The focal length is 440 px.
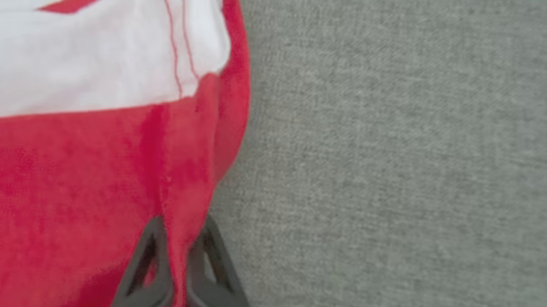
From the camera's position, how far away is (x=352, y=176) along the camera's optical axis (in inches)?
4.59

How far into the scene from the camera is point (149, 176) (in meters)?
0.105

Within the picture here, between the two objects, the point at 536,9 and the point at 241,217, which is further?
the point at 536,9

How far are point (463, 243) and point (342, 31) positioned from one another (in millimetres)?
61

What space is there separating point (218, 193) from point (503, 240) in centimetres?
6.7

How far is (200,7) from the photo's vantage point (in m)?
0.113

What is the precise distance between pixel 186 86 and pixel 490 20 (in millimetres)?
87

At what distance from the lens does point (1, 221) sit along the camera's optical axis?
3.86 inches

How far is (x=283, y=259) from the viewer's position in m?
0.108

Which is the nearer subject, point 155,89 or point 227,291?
point 227,291

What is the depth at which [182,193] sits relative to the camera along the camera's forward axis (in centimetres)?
9.7

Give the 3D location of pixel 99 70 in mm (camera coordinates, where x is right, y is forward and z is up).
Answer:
(-45, 110, 22)

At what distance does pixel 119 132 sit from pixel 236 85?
0.104ft

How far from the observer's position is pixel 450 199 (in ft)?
0.390

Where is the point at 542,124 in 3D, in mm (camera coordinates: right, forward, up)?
(67, 129, 7)

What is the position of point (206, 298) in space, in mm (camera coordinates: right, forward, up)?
(-11, 73, -24)

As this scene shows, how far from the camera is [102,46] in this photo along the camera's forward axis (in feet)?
0.363

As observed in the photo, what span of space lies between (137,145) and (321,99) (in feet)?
0.161

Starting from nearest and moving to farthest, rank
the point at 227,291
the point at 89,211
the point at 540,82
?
the point at 227,291, the point at 89,211, the point at 540,82

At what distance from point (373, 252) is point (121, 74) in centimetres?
7.5

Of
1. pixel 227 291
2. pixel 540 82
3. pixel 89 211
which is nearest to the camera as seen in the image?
pixel 227 291

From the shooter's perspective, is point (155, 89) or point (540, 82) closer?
point (155, 89)

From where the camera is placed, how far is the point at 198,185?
98mm
